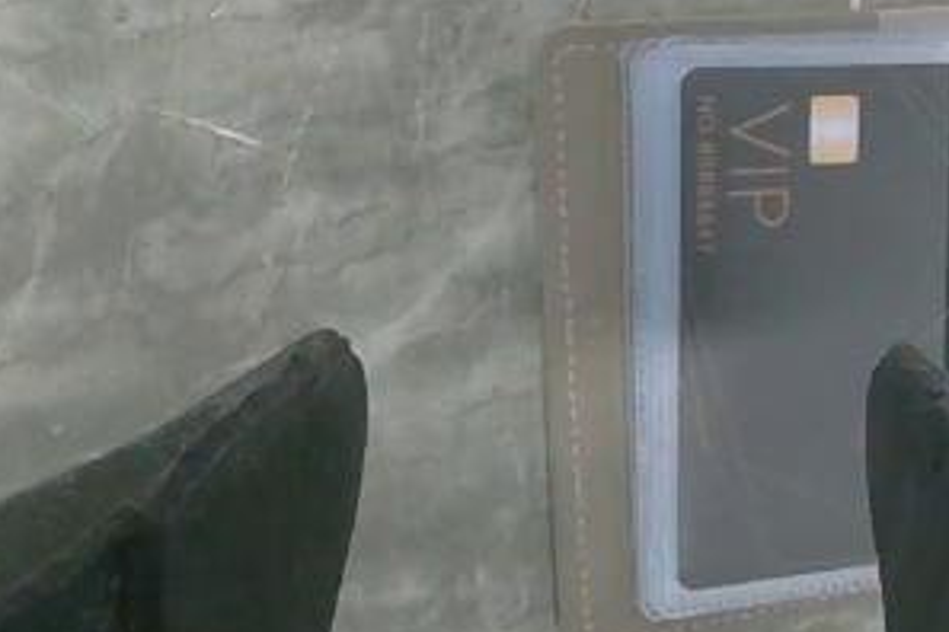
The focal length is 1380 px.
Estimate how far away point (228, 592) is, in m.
0.104
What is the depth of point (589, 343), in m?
0.225
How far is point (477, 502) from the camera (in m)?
0.222
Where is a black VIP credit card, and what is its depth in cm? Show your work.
Location: (825, 151)
Endpoints: (827, 568), (834, 67)
Apparent size = √((834 - 827)² + (568 - 67)²) = 501 px
Real size ≈ 8.4 cm
Distance = focal length × real size / apparent size = 1380 × 8.4 / 501 = 23.1 cm
